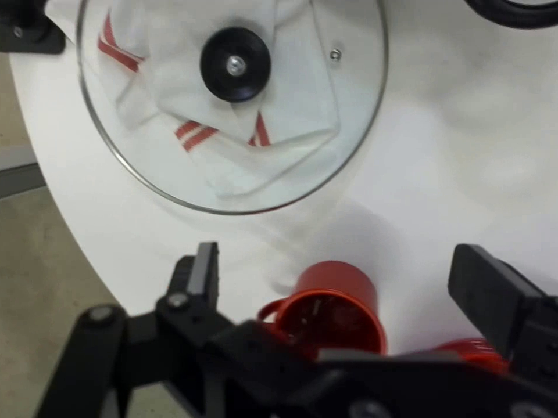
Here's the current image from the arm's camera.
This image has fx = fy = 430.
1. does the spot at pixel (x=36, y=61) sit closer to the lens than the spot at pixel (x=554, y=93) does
No.
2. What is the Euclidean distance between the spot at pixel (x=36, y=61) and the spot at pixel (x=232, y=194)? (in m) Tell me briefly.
Straight line: 0.264 m.
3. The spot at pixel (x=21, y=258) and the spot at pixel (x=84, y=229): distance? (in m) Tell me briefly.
That's roughly 1.407 m.
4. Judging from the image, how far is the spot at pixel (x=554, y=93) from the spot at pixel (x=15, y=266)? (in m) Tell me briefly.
Just about 1.860 m.
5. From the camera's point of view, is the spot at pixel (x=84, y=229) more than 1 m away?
No.
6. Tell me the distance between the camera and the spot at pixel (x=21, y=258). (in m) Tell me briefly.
It's about 1.640 m away.
